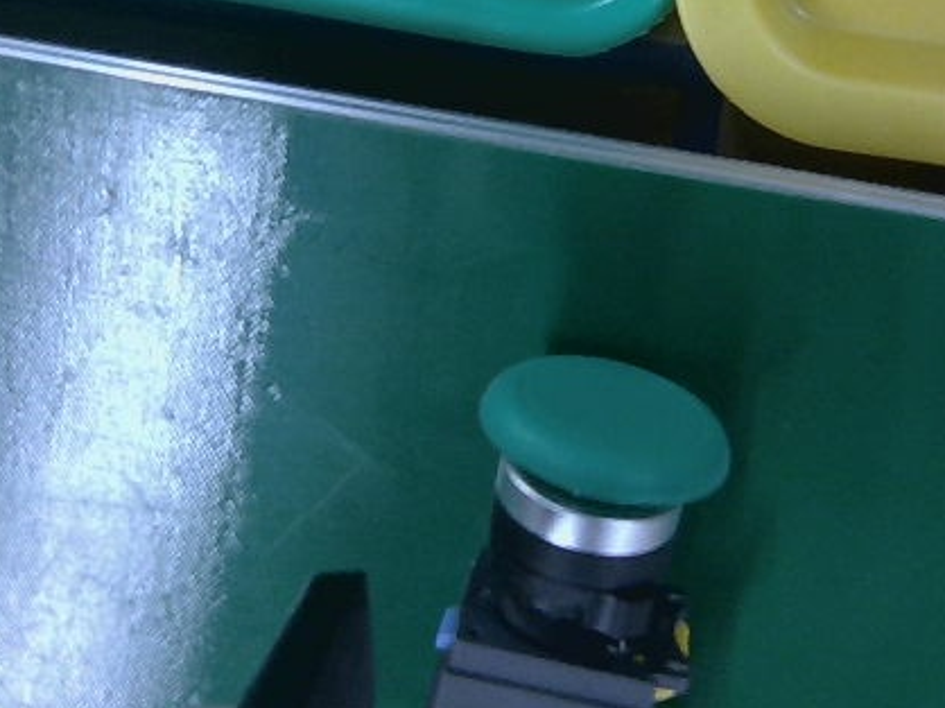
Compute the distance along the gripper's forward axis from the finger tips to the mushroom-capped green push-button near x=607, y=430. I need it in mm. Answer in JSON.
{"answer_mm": 5}
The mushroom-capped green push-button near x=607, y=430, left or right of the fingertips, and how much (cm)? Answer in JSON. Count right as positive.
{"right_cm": -1.1}
